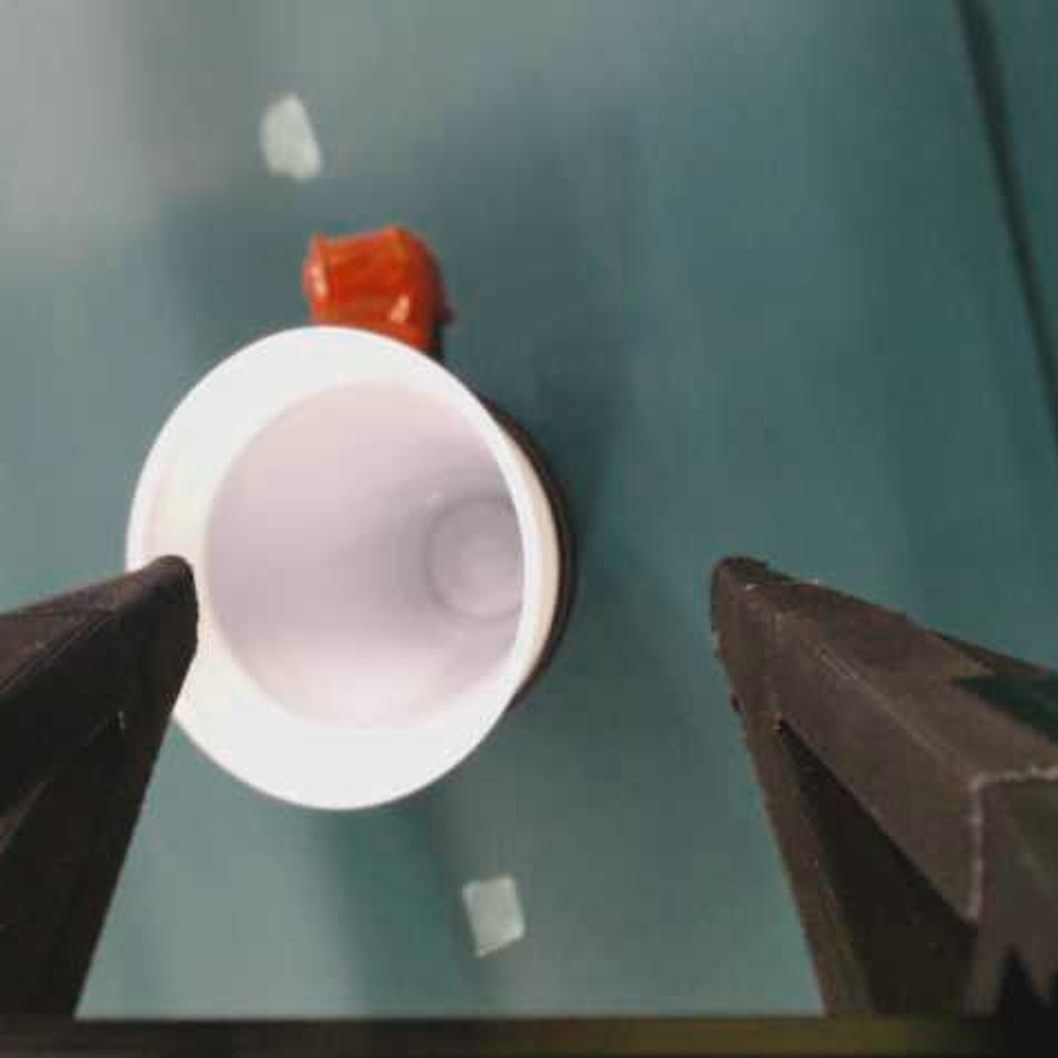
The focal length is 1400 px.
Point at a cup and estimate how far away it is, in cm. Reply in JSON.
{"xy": [352, 583], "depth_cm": 29.2}
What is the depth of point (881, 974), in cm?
9.4
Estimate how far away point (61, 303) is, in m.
0.33
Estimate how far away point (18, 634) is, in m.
0.09
